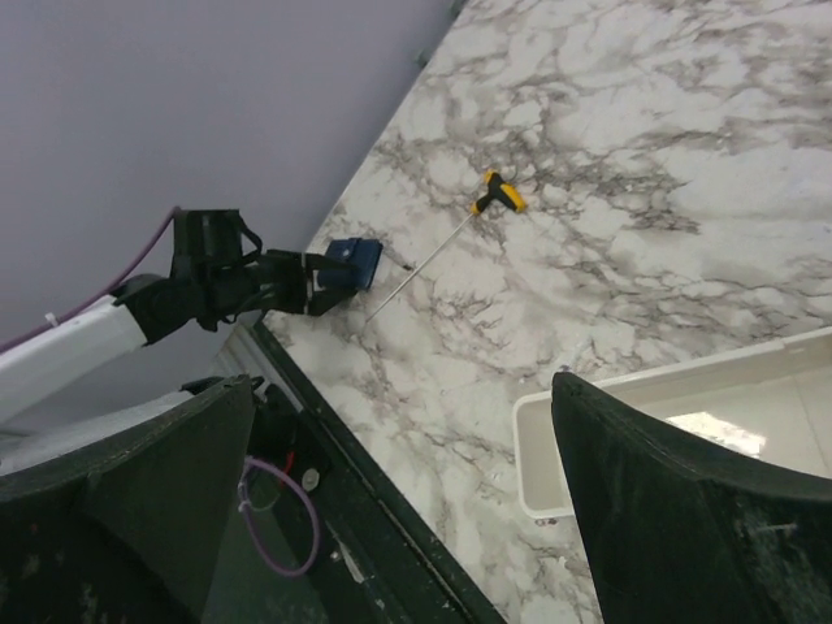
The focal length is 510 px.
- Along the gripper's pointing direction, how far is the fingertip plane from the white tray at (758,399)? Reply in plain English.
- Close to 4.5 inches.
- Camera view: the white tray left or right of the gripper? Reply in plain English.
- From what I can see, right.
